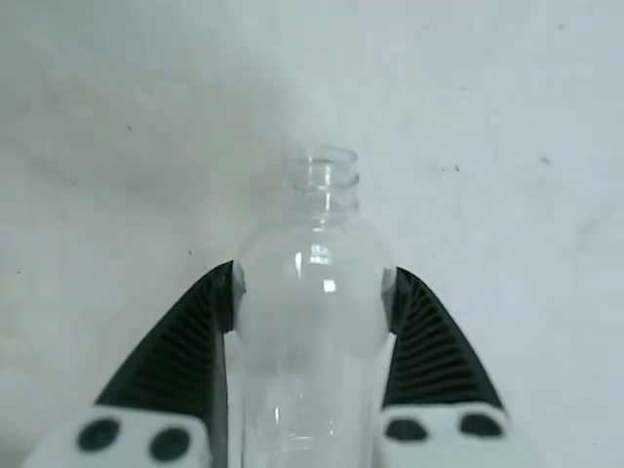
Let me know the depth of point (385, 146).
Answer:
14 centimeters.
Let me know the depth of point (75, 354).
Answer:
18 centimeters.
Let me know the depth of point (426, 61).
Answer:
13 centimeters.
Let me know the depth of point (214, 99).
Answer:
14 centimeters.
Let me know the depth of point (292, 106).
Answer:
14 centimeters.
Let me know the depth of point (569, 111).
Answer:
14 centimeters.
